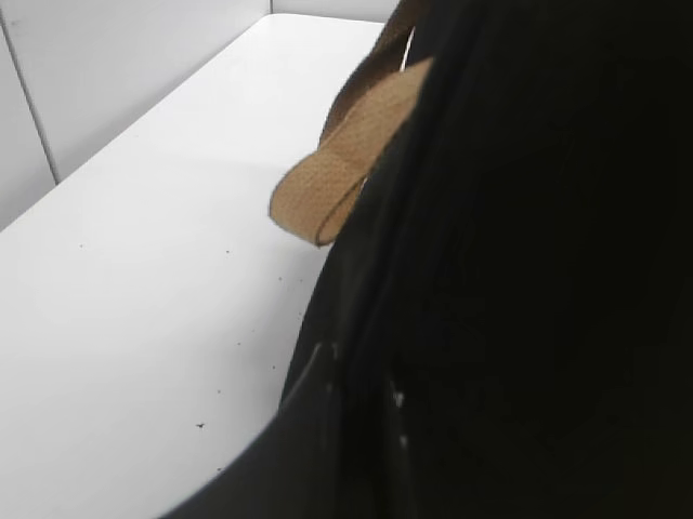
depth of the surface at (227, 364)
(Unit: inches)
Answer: 9.8 in, roughly.
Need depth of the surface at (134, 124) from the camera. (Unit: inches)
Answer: Estimated at 16.2 in.
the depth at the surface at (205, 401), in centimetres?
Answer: About 23.3 cm.
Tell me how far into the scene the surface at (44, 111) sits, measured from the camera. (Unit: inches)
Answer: Estimated at 13.8 in.
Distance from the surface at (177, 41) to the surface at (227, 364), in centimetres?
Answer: Straight line: 35.3 cm.
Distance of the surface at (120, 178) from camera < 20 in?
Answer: Yep.
